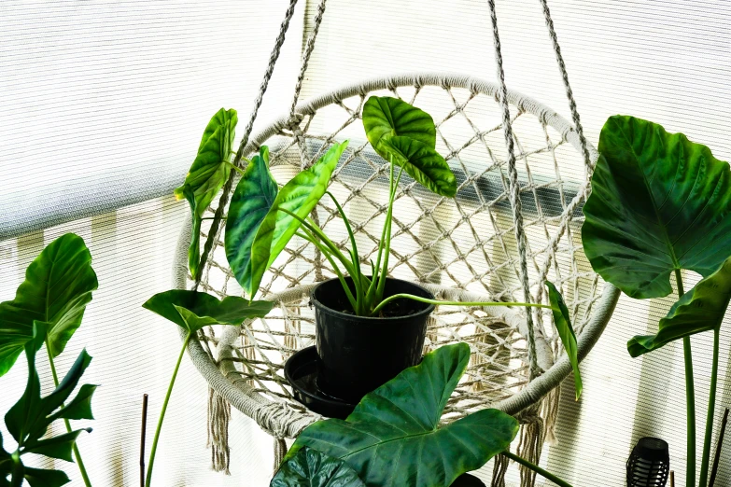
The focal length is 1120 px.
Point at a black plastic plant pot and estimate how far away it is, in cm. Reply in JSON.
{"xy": [366, 339], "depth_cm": 176.2}
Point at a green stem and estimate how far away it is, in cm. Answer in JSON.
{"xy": [455, 303], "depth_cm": 168.9}
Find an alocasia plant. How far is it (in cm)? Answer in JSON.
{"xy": [192, 323], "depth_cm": 172.2}
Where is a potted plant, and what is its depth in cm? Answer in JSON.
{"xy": [352, 298], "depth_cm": 182.9}
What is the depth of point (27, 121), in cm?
194.3
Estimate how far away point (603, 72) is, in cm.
226.8
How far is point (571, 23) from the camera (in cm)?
228.0
